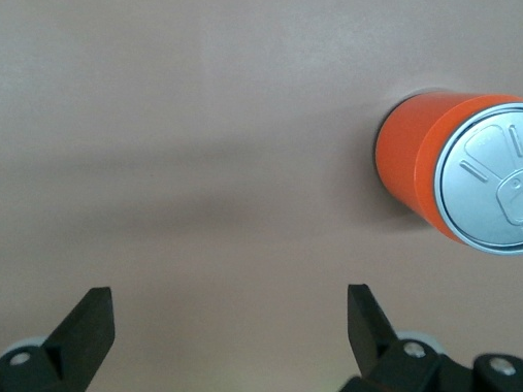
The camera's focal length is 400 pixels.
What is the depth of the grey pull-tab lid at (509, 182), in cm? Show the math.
Physical size ~ 16.2 cm
Endpoints: (509, 104), (509, 253)
Apparent size = 253 - 104 = 149 px
Distance from the camera = focal length * physical size / apparent size = 400 * 16.2 / 149 = 43.5 cm
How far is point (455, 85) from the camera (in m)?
0.600
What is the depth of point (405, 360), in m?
0.103
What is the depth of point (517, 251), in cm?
42.8
